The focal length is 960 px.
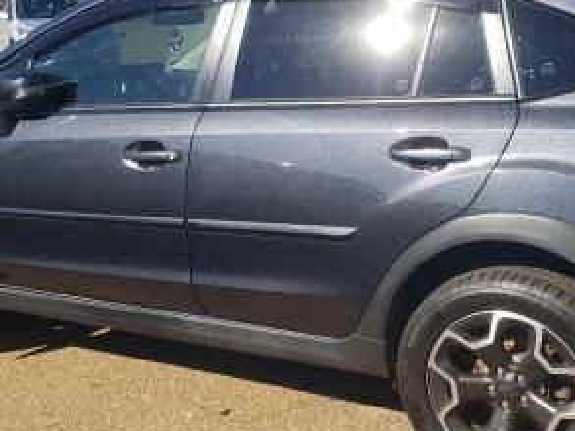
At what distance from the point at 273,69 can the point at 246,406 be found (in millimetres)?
1353

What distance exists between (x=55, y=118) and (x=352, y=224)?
1.46 metres

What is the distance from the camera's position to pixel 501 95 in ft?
9.92

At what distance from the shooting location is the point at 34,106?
3975 millimetres

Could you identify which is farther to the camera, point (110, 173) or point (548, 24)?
point (110, 173)

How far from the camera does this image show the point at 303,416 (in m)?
3.76

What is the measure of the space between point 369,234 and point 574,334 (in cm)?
73

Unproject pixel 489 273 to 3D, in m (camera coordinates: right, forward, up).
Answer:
(0.64, 3.02, -0.18)

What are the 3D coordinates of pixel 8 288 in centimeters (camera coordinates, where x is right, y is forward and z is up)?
(-122, 425, -32)

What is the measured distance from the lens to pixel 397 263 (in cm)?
314

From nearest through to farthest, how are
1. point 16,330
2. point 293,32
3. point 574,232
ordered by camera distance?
point 574,232, point 293,32, point 16,330

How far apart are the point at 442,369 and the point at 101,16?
203cm

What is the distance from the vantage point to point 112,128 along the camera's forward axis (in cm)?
378

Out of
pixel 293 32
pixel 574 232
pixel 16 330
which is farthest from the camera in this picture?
pixel 16 330

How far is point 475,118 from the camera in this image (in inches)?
118

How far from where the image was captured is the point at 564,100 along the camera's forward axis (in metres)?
2.92

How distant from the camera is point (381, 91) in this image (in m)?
3.24

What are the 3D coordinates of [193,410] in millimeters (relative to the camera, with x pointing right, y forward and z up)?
(-375, 3843, -780)

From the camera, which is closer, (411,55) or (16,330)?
(411,55)

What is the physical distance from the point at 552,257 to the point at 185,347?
6.93ft

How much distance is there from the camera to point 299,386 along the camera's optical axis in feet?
13.3

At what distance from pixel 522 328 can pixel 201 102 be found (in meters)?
1.45

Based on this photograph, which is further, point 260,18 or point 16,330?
point 16,330
